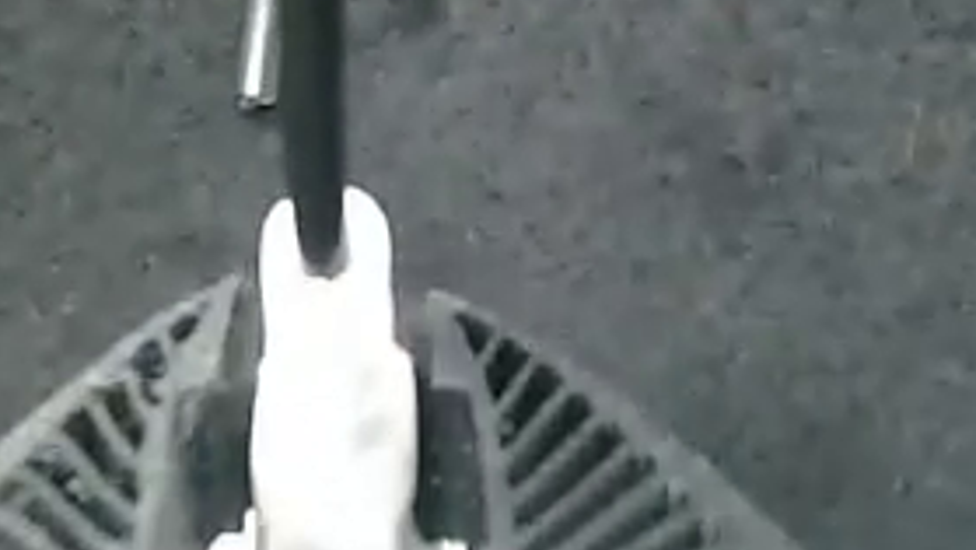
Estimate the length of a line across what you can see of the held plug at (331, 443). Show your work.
True size ≈ 1.3 cm
Edge pixels: (251, 450), (419, 436)
Apparent size = √((419 − 251)² + (450 − 436)²) = 169 px
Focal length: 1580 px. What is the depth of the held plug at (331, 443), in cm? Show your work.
Depth = focal length × true size ÷ apparent size = 1580 × 1.3 ÷ 169 = 12.2 cm
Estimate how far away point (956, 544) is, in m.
0.148
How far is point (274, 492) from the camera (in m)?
0.119
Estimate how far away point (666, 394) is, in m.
0.154
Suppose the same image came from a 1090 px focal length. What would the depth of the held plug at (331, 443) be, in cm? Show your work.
Depth = focal length × true size ÷ apparent size = 1090 × 1.3 ÷ 169 = 8.4 cm
